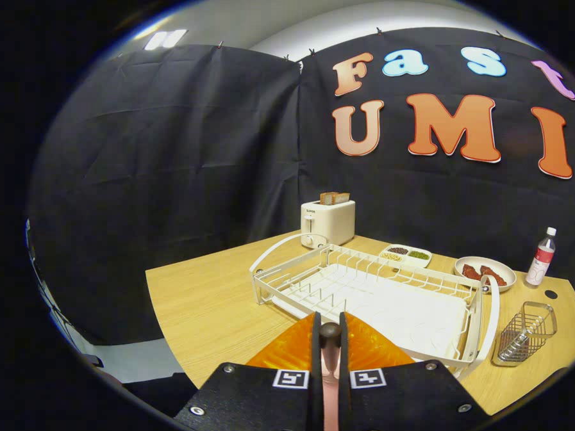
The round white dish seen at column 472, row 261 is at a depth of 42.7 cm.
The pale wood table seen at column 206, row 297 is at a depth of 41.1 cm.
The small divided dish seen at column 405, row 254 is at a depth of 55.2 cm.
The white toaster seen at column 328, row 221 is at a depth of 61.6 cm.
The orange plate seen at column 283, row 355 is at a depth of 7.9 cm.
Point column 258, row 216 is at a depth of 113.6 cm.
